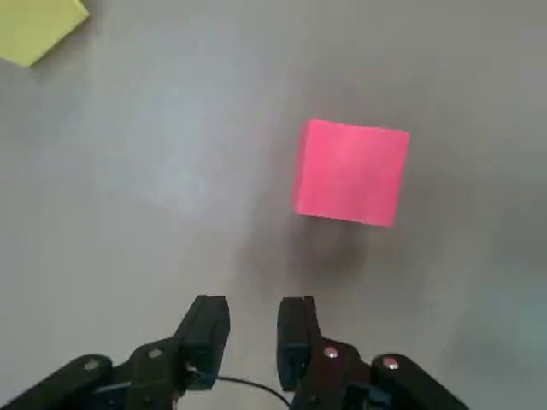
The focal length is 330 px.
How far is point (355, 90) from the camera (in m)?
0.251
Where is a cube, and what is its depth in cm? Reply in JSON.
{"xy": [350, 166], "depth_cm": 19.9}
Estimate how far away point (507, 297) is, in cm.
28.0
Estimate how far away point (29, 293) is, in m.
0.265
